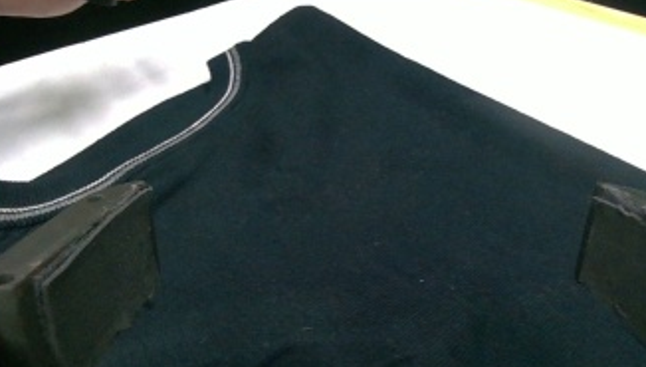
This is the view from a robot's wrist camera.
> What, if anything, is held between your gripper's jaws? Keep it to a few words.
Nothing clearly gripped
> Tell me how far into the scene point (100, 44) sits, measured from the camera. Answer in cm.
38.2
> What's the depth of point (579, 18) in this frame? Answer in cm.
39.9
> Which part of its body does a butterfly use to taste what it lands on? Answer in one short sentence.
A butterfly tastes with its feet.
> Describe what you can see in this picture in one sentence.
A dark piece of fabric, apparently a garment, with light piping along a curved edge lies on a bright white surface, with two dark gripper jaws at the left and right.
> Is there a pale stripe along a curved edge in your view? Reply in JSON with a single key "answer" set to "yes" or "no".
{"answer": "yes"}
